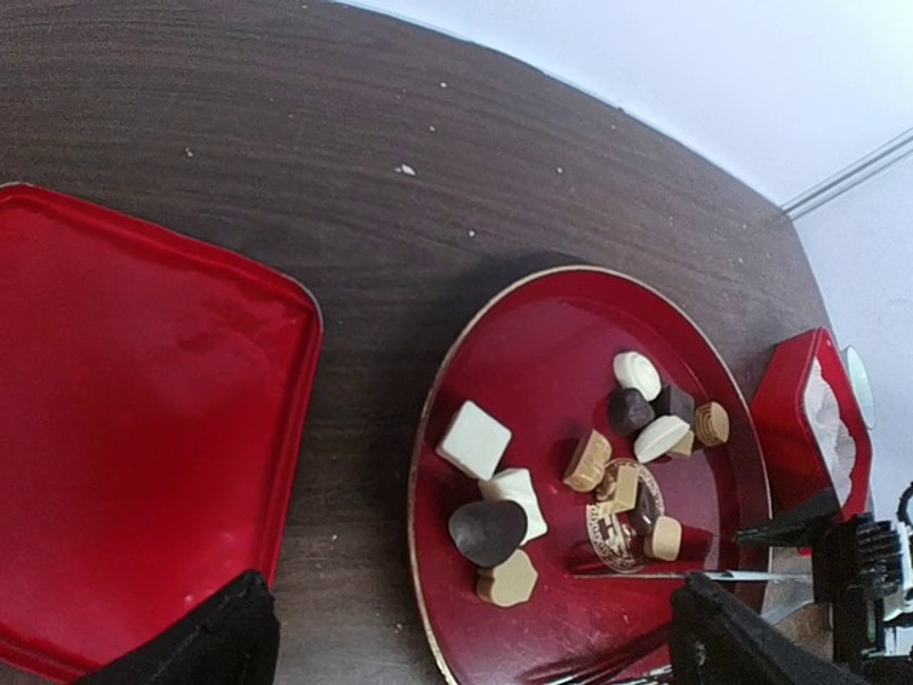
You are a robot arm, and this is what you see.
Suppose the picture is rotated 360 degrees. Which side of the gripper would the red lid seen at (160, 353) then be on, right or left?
left
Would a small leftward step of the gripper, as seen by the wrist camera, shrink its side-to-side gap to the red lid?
yes
